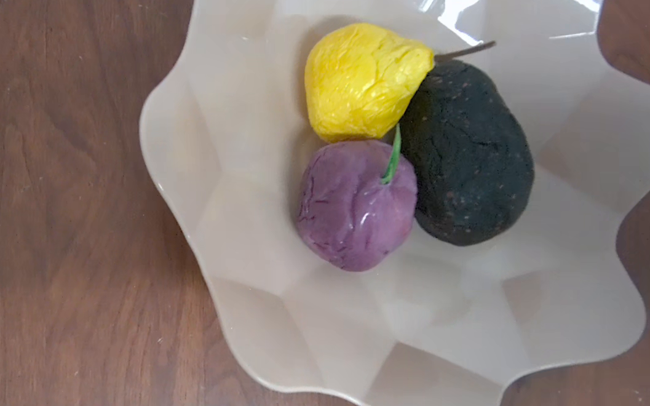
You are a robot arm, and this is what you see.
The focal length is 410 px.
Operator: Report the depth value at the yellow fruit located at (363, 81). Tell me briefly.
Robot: The depth of the yellow fruit located at (363, 81) is 219 mm.
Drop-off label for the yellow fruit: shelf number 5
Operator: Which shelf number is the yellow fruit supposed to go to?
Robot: The yellow fruit should go to shelf number 5.
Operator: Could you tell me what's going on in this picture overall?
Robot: A pale, wavy-edged bowl sits on a brown wood-grain surface. Inside it are a yellow pear-like fruit, a purple round fruit with a green stem, and a dark avocado-like fruit, all touching each other.
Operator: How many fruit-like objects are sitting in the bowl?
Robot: There are three fruit-like objects in the bowl.
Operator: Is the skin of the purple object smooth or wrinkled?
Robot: Wrinkled and creased
